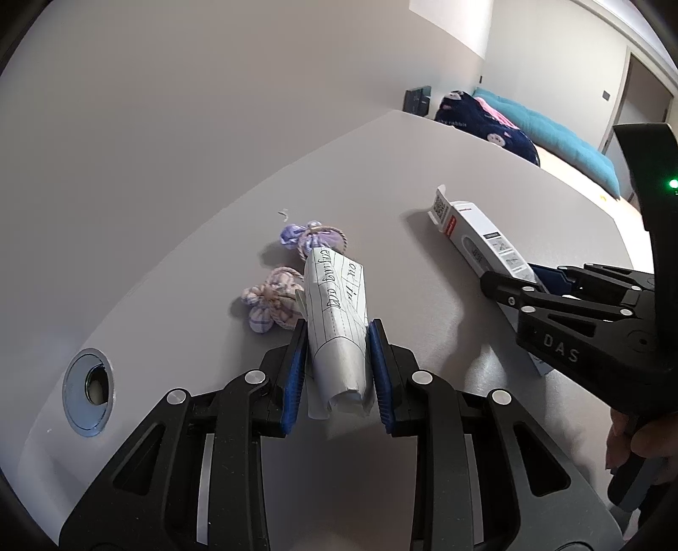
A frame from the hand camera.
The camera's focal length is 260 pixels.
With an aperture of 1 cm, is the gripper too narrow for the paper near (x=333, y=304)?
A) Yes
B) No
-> A)
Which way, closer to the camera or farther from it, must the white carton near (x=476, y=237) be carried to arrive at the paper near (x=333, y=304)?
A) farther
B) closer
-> B)
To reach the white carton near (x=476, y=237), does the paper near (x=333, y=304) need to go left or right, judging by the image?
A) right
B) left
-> A)
